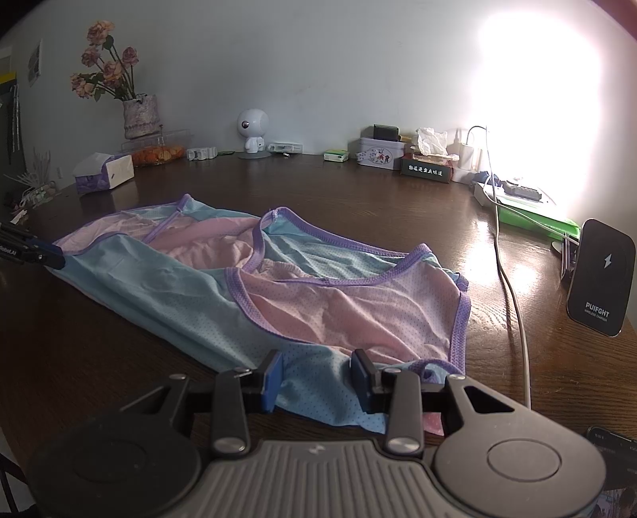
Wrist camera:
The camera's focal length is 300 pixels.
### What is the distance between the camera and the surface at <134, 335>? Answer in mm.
Somewhere near 192mm.

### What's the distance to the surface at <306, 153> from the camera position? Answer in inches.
It's 29in away.

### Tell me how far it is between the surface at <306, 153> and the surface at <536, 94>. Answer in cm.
They're about 62cm apart.

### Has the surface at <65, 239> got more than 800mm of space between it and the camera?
nope

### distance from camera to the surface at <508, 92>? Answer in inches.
The camera is 18in from the surface at <508, 92>.

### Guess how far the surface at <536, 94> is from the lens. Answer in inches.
Around 17in.

